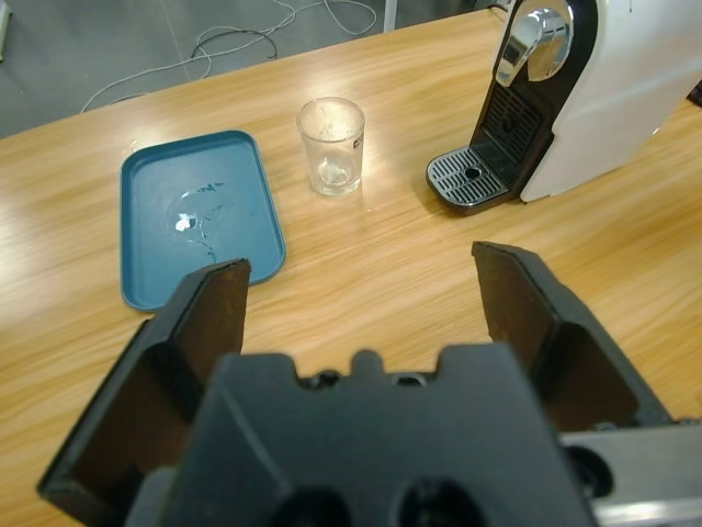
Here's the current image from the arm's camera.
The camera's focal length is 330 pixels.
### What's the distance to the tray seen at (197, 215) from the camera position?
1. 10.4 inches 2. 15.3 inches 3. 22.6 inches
2

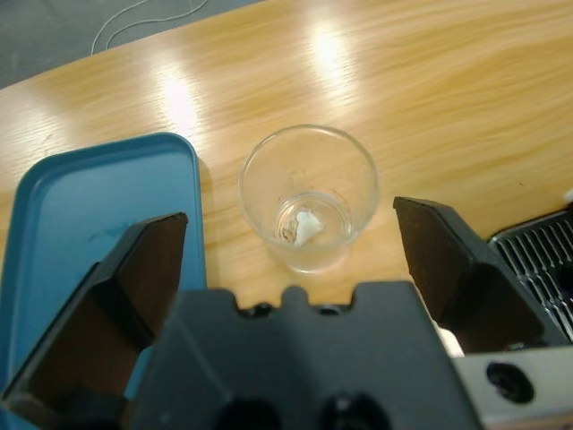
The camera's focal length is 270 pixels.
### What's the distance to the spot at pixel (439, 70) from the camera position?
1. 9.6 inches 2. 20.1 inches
1

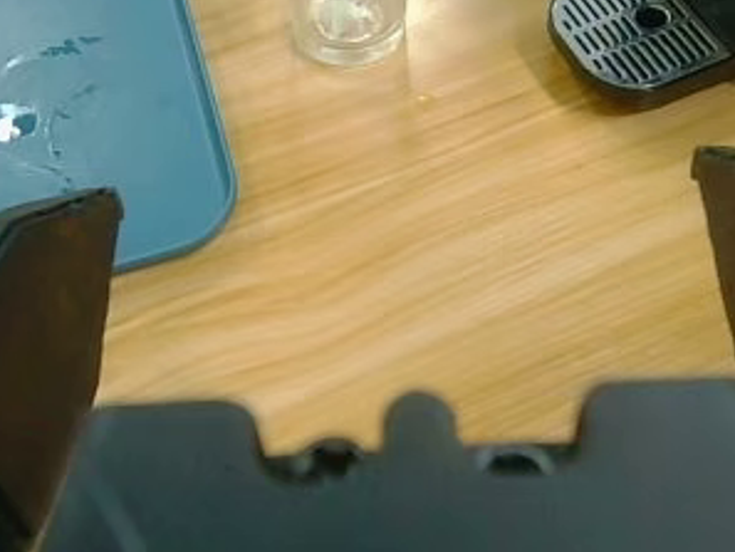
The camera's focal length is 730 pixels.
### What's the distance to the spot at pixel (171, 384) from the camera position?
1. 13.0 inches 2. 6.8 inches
1

